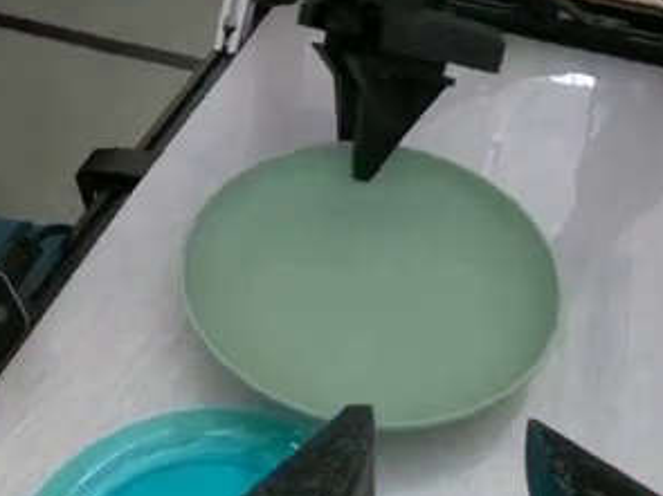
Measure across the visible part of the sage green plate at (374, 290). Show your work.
Physical size ≈ 18.7 cm
Edge pixels: (186, 273), (558, 300)
Apparent size = sqrt((558 - 186)^2 + (300 - 273)^2) = 373 px
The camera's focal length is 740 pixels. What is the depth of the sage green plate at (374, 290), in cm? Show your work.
Distance = focal length * physical size / apparent size = 740 * 18.7 / 373 = 37.1 cm
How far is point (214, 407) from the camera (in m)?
0.344
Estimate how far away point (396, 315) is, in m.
0.382
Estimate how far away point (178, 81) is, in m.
1.939
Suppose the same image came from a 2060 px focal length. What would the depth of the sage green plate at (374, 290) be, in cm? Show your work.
Distance = focal length * physical size / apparent size = 2060 * 18.7 / 373 = 103.3 cm
